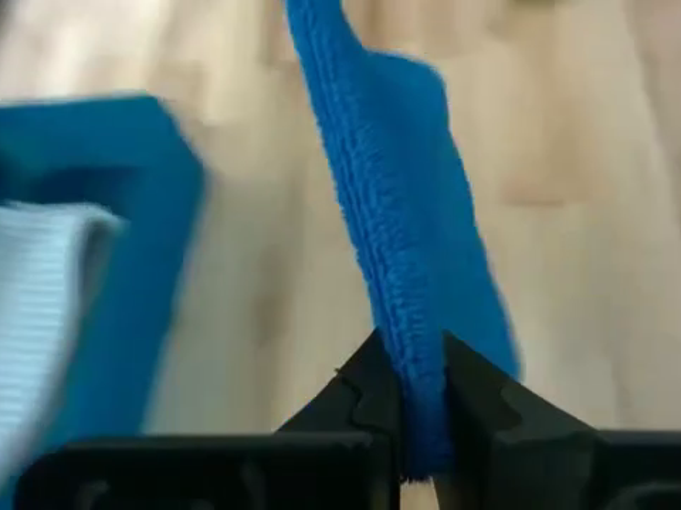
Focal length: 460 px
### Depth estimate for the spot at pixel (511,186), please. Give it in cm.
26.8

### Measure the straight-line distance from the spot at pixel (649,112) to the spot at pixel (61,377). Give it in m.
0.385

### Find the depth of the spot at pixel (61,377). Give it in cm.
28.4

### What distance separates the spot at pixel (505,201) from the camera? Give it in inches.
10.5

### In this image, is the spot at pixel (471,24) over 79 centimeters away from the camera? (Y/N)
N

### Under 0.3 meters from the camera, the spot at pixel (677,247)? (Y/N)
Y

